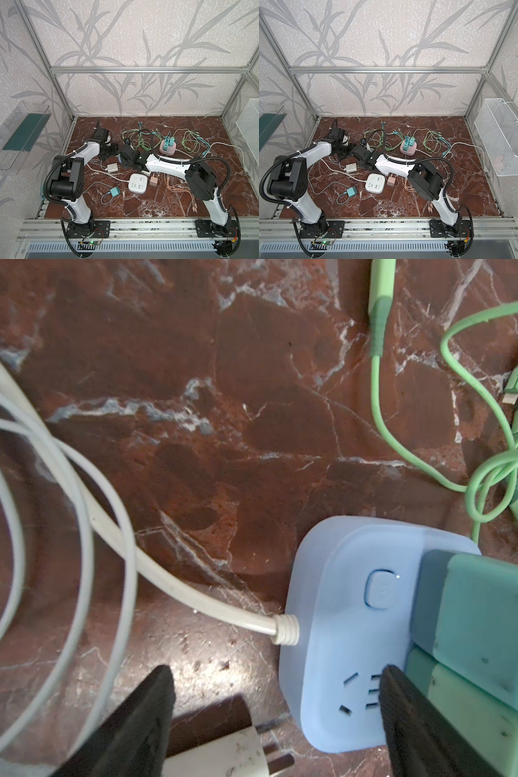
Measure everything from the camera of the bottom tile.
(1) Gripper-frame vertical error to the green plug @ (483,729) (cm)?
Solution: Down: 2.0 cm
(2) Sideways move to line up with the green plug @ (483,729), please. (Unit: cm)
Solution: Right: 7.3 cm
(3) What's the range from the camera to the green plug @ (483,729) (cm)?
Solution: Around 10.1 cm
